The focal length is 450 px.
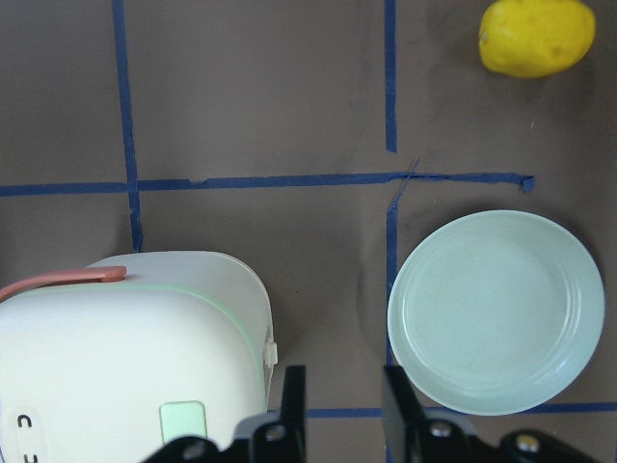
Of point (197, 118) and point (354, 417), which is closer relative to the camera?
point (197, 118)

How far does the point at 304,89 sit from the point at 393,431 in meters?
0.327

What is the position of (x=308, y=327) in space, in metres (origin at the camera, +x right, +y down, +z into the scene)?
(-0.005, 0.097, 0.438)

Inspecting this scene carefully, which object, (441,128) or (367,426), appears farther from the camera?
(367,426)

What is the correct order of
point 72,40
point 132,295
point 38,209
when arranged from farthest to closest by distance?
point 38,209 → point 72,40 → point 132,295

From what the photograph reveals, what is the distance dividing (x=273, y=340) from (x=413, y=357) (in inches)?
5.28

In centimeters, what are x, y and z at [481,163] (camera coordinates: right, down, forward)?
(15.4, -6.0, 41.0)

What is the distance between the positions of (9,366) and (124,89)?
257 mm

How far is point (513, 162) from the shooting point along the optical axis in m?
0.409

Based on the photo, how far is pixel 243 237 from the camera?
42.6 cm

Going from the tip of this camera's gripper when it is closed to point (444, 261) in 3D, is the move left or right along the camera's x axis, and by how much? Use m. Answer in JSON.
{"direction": "right", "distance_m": 0.111}

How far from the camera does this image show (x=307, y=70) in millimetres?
400

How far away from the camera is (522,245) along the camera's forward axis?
40.9 cm

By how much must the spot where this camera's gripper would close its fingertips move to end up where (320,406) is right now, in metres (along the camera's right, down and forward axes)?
(-0.005, 0.120, 0.292)

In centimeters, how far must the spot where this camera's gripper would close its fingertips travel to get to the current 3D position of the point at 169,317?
13.9

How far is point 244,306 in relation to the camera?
12.18 inches

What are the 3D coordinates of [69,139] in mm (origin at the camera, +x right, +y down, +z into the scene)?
(-228, -83, 415)

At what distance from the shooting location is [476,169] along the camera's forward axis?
0.411 m

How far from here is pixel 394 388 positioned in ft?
0.458

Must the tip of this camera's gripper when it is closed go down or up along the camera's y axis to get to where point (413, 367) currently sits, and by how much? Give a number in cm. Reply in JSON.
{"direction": "down", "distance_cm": 7.2}

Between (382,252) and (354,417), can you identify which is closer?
(382,252)

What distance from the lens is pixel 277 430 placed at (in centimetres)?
11.3

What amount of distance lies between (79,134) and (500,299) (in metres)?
0.425

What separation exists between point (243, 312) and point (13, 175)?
28.8cm

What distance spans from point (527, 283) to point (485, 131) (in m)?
0.147

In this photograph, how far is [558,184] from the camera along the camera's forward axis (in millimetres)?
411

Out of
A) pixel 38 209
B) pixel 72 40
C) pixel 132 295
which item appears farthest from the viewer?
pixel 38 209
